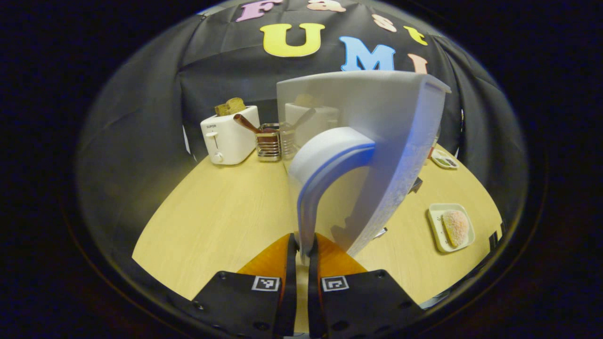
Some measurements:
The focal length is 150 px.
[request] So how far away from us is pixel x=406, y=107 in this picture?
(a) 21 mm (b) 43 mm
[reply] (b) 43 mm
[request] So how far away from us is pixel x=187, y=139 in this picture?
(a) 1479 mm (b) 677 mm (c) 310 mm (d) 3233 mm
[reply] (b) 677 mm
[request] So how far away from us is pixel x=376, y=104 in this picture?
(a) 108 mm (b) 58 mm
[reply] (b) 58 mm
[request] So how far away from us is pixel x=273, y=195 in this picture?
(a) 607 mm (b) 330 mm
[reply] (b) 330 mm
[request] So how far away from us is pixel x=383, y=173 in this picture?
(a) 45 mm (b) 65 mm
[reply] (b) 65 mm
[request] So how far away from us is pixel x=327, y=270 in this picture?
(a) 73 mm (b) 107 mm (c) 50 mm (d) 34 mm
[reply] (a) 73 mm
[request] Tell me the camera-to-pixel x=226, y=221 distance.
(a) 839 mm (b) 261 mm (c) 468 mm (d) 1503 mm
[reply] (b) 261 mm
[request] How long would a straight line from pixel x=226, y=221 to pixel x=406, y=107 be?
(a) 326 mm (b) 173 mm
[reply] (a) 326 mm
